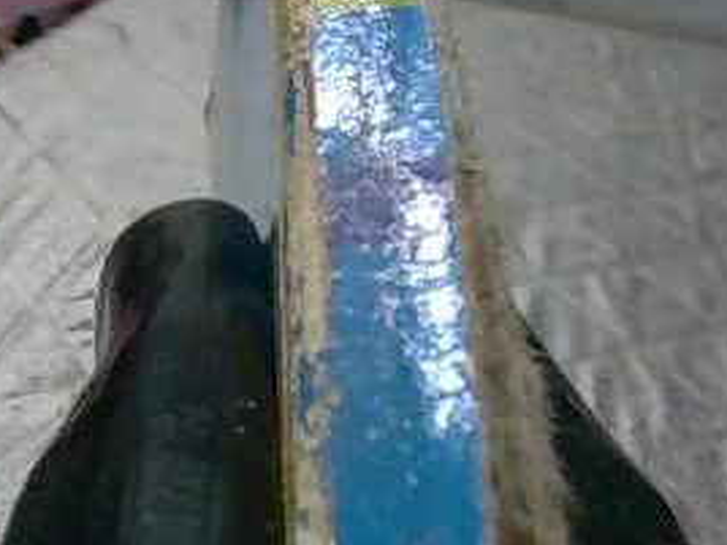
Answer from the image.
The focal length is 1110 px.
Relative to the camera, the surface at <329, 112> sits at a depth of 69 mm.
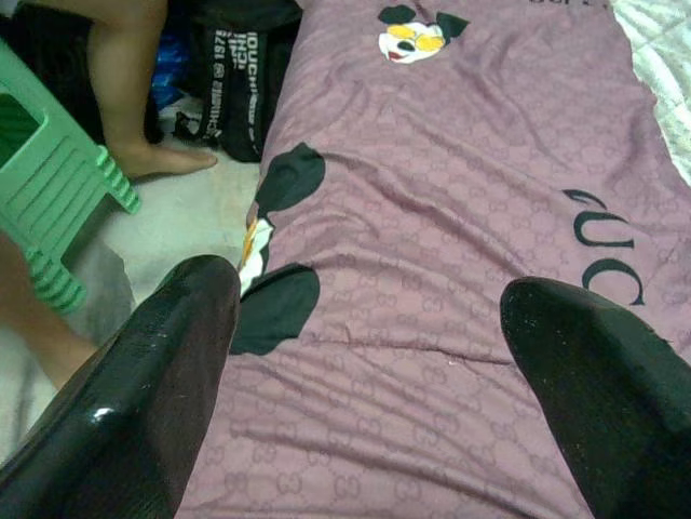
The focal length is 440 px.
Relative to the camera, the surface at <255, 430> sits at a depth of 272 mm.
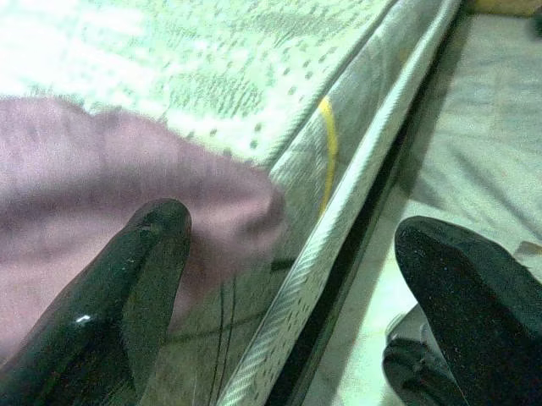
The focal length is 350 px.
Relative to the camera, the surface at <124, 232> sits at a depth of 76 mm.
